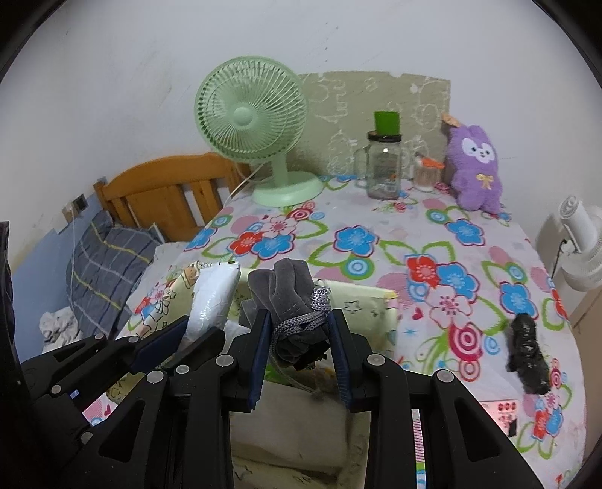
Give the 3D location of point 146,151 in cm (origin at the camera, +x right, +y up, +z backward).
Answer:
(-58.2, 40.9, -67.7)

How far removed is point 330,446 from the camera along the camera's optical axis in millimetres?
112

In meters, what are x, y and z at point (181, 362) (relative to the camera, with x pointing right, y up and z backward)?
(-0.061, -0.055, -0.101)

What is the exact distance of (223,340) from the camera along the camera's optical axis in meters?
0.137

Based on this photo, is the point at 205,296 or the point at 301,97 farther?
the point at 301,97

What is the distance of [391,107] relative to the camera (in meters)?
0.439

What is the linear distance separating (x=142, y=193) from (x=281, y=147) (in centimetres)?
74.3

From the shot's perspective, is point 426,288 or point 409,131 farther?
point 409,131

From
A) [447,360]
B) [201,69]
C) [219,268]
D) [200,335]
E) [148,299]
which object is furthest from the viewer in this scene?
[201,69]

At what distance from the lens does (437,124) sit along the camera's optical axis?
0.425m

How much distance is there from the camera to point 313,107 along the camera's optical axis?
493 millimetres

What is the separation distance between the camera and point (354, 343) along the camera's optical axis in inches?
3.60

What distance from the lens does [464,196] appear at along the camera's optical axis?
393 mm

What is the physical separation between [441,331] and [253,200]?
470 mm

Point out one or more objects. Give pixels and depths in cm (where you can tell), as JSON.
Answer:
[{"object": "green fan", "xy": [251, 124], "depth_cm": 34.4}, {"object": "glass jar", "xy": [383, 166]}, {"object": "purple plush toy", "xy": [475, 166], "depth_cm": 36.0}, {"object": "pale yellow cartoon-print fabric box", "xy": [361, 304], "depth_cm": 17.3}, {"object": "flowered table", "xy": [376, 233], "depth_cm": 37.8}, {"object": "crumpled black bag", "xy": [526, 354]}]

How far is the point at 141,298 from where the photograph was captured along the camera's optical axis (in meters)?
0.450

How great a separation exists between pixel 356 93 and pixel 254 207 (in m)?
0.374

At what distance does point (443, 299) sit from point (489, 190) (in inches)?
12.47
